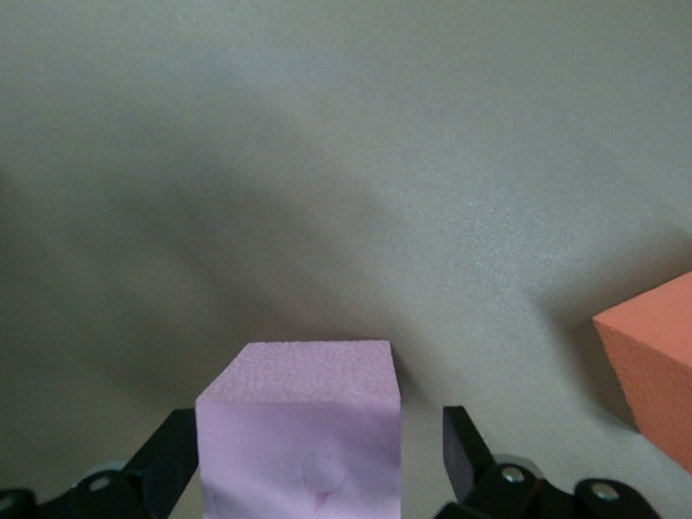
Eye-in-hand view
Prompt: For someone facing the camera, would it be right to tell them the pink block at (298, 421) is on their left compared to the orange block at (644, 332)?
A: yes
B: no
Response: B

Prompt: Scanning this photo from bottom to top, which of the orange block at (644, 332) or the pink block at (298, 421) do you reach last?
A: the pink block
B: the orange block
Response: B

Prompt: In a top-to-bottom list of what's in the photo, would the orange block at (644, 332) be placed ahead of the pink block at (298, 421)?
A: no
B: yes
Response: B

Prompt: Making a two-panel strip of the pink block at (298, 421) and the orange block at (644, 332) arranged as they are in the photo, which panel goes on the left, the orange block at (644, 332) or the pink block at (298, 421)?
A: the pink block
B: the orange block
Response: A

